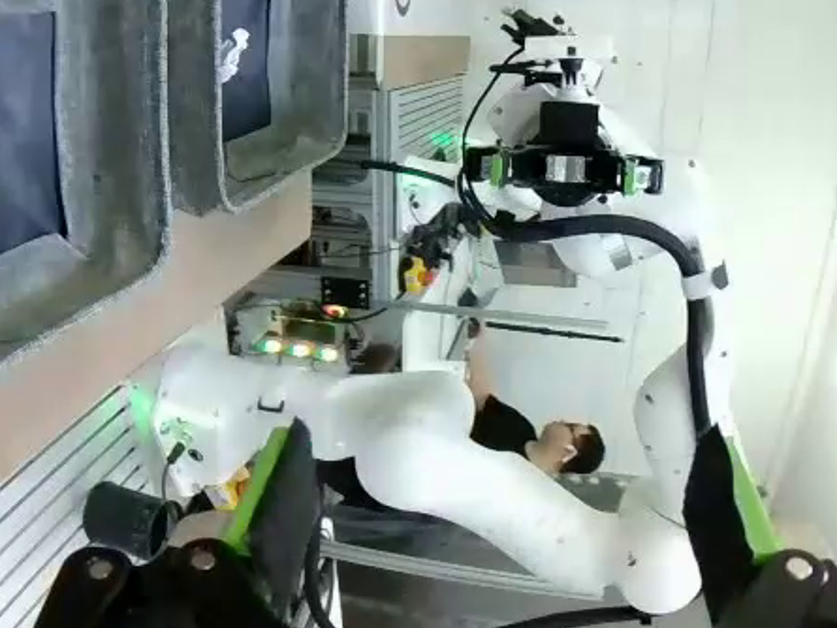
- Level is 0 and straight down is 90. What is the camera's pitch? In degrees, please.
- 13 degrees
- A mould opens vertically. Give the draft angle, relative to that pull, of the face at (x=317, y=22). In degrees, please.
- 1 degree
